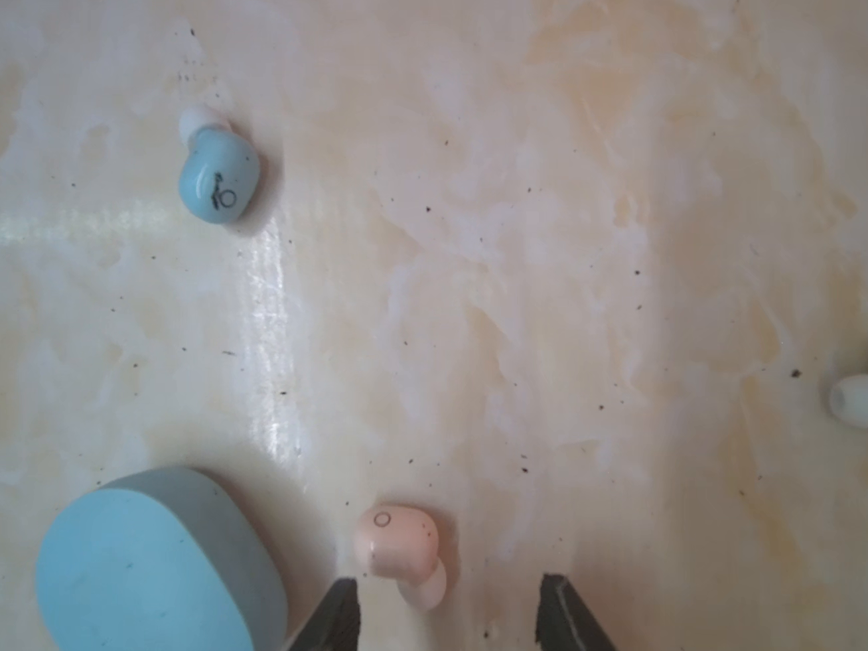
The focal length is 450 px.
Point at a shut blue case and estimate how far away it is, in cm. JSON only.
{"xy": [155, 608], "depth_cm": 9.6}
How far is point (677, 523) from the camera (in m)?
0.116
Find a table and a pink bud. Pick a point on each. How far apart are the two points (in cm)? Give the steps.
Table: pixel (562, 243), depth ≈ 11.6 cm
Pink bud: pixel (397, 543), depth ≈ 11.2 cm
Difference in the image plane ≈ 8.3 cm
Depth difference = 11.6 − 11.2 = 0.4 cm
Straight-line distance = √(difference in the image plane² + depth difference²) = √(8.3² + 0.4²) = 8.3 cm
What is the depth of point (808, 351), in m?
0.114
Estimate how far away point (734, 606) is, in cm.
11.6
